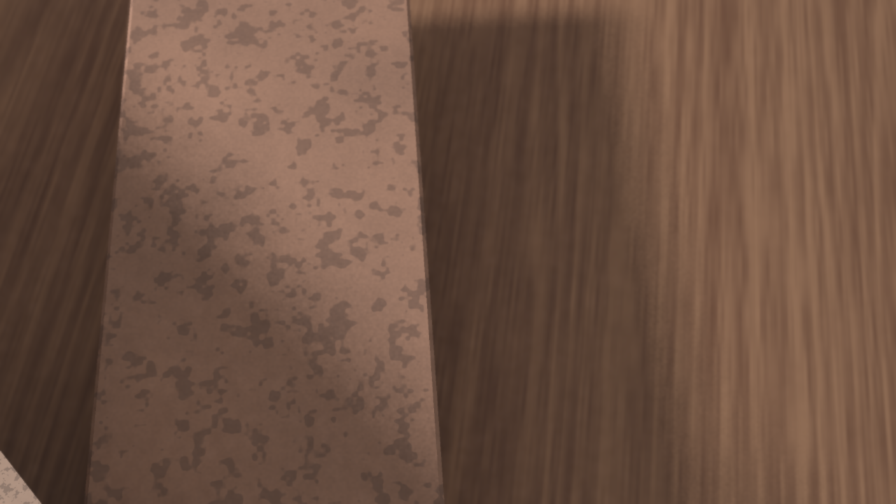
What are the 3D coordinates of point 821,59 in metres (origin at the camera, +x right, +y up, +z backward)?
(0.099, 0.051, -0.325)

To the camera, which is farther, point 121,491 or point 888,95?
point 888,95

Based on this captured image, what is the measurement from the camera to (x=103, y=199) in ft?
0.980

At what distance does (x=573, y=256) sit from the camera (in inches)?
11.49

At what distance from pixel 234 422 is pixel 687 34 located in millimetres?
168

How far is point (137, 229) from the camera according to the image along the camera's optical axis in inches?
10.17

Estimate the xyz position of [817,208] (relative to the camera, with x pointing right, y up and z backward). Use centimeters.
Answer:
(9.0, 1.1, -30.0)

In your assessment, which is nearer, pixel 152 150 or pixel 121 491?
pixel 121 491

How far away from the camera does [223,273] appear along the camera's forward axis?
9.96 inches

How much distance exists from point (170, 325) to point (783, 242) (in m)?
0.146

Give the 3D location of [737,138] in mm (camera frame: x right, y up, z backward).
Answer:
(73, 29, -311)

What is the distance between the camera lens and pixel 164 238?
25.7cm

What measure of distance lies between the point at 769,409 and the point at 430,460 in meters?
0.085

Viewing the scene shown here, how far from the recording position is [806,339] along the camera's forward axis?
28.1 centimetres

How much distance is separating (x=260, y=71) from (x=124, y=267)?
5.8 cm

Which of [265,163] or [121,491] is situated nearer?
[121,491]

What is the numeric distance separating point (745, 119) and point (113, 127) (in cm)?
16.1

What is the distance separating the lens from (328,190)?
264 mm

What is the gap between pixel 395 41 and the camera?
287mm

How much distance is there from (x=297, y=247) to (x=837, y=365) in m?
0.124

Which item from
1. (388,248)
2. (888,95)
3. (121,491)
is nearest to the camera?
(121,491)

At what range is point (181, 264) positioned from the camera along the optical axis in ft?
0.833

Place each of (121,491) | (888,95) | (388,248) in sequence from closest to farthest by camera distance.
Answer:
1. (121,491)
2. (388,248)
3. (888,95)
